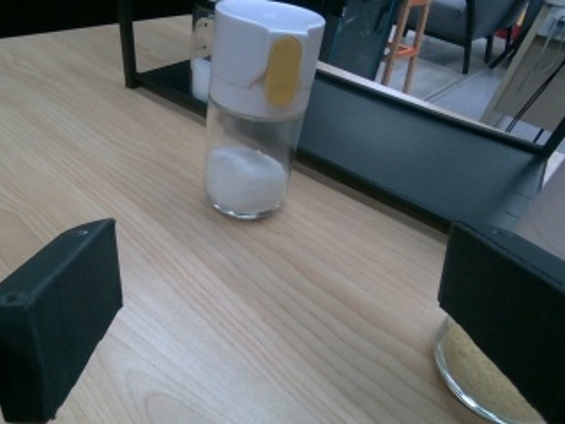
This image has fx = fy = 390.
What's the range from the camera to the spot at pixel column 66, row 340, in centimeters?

Around 6.7 cm.

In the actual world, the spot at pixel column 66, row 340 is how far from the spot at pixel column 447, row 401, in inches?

That's roughly 7.3 in.

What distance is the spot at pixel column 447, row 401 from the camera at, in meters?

Somewhere near 0.192 m.

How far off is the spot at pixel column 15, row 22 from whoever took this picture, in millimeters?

It's about 604 mm away.

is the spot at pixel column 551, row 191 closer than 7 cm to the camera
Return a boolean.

False

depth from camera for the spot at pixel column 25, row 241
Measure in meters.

Roughly 0.218 m from the viewpoint.

